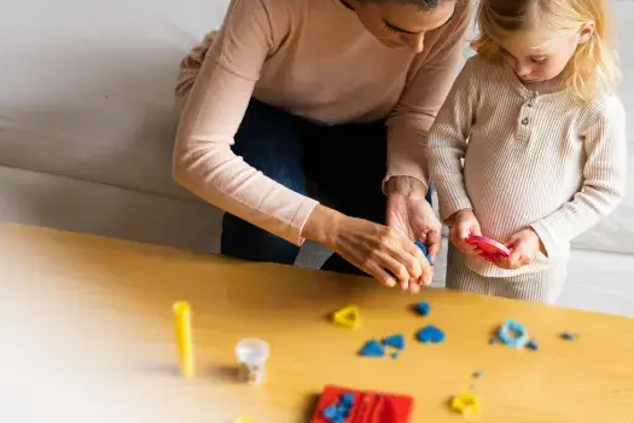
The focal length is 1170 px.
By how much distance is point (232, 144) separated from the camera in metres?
1.56

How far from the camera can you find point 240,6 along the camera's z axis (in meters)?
1.44

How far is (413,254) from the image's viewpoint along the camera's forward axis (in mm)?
1345

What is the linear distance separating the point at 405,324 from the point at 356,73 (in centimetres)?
38

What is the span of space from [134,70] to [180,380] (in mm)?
718

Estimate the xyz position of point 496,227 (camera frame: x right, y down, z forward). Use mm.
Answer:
(219, 20, 1417)

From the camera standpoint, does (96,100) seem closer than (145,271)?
No

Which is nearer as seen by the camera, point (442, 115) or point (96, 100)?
point (442, 115)

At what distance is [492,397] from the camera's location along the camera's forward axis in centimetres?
123

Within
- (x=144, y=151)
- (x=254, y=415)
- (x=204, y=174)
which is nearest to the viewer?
(x=254, y=415)

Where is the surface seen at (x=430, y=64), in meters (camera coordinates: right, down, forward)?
(0.15, -0.20, 1.55)

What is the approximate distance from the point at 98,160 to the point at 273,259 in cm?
36

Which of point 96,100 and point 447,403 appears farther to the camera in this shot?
point 96,100

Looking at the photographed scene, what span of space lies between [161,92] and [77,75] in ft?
0.46

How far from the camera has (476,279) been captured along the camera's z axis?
149 cm

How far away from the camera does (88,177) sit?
1.80 meters

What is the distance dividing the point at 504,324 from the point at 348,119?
44cm

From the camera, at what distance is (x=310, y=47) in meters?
1.49

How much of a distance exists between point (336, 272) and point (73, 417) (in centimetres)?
74

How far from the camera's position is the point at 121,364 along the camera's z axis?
1250 millimetres

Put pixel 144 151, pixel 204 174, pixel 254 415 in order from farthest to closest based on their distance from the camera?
pixel 144 151 > pixel 204 174 > pixel 254 415

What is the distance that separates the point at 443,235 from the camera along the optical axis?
171 centimetres

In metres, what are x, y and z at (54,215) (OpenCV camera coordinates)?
(-0.41, 0.01, 1.83)
